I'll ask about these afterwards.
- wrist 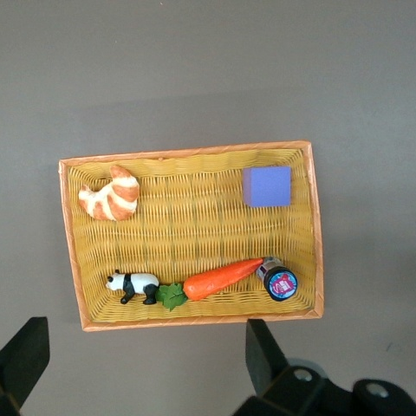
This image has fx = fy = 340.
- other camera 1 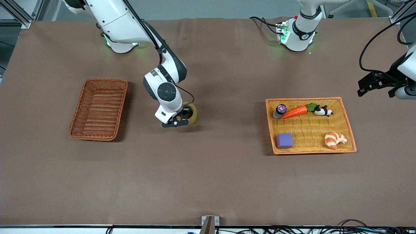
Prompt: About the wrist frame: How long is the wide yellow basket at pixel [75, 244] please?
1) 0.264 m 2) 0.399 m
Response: 2

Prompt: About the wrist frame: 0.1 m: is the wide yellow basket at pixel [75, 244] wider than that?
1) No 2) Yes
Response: 2

